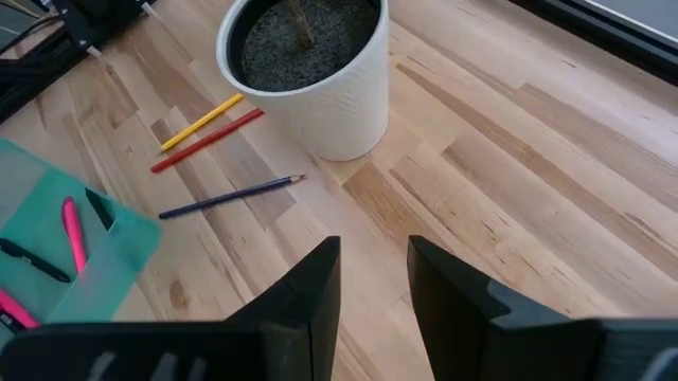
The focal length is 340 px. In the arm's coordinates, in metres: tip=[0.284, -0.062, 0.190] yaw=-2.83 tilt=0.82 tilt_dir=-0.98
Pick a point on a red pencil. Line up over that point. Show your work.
Red pencil: pixel (167, 162)
Where the gripper would land: (425, 308)
Error right in the picture ≈ -0.288 m
Error up in the picture ≈ 0.170 m
Picture right, in the arm's axes = (cos(yaw), sin(yaw)) = (cos(-2.83), sin(-2.83)) = (-0.952, -0.307)
Picture up, in the arm's axes = (-sin(yaw), cos(yaw)) = (0.307, -0.952)
Move = error right × picture right + error up × picture up = -0.288 × (-0.952, -0.307) + 0.170 × (0.307, -0.952) = (0.326, -0.073) m
Goal = tip + move = (0.284, -0.062) + (0.326, -0.073) = (0.610, -0.135) m
Distance to move = √(0.326² + (-0.073)²) = 0.334 m
Lined up already (within 0.02 m)? 0.334 ≥ 0.02, so no
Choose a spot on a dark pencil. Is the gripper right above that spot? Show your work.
Dark pencil: pixel (277, 184)
Where the gripper would land: (425, 308)
Error right in the picture ≈ -0.142 m
Error up in the picture ≈ 0.127 m
Picture right, in the arm's axes = (cos(yaw), sin(yaw)) = (cos(-2.83), sin(-2.83)) = (-0.952, -0.307)
Picture up, in the arm's axes = (-sin(yaw), cos(yaw)) = (0.307, -0.952)
Move = error right × picture right + error up × picture up = -0.142 × (-0.952, -0.307) + 0.127 × (0.307, -0.952) = (0.174, -0.077) m
Goal = tip + move = (0.284, -0.062) + (0.174, -0.077) = (0.458, -0.139) m
Distance to move = √(0.174² + (-0.077)²) = 0.190 m
Lined up (within 0.02 m)? 0.190 ≥ 0.02, so no
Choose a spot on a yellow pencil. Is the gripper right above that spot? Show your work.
Yellow pencil: pixel (222, 109)
Where the gripper would land: (425, 308)
Error right in the picture ≈ -0.223 m
Error up in the picture ≈ 0.237 m
Picture right, in the arm's axes = (cos(yaw), sin(yaw)) = (cos(-2.83), sin(-2.83)) = (-0.952, -0.307)
Picture up, in the arm's axes = (-sin(yaw), cos(yaw)) = (0.307, -0.952)
Move = error right × picture right + error up × picture up = -0.223 × (-0.952, -0.307) + 0.237 × (0.307, -0.952) = (0.285, -0.157) m
Goal = tip + move = (0.284, -0.062) + (0.285, -0.157) = (0.569, -0.219) m
Distance to move = √(0.285² + (-0.157)²) = 0.325 m
Lined up (within 0.02 m)? 0.325 ≥ 0.02, so no
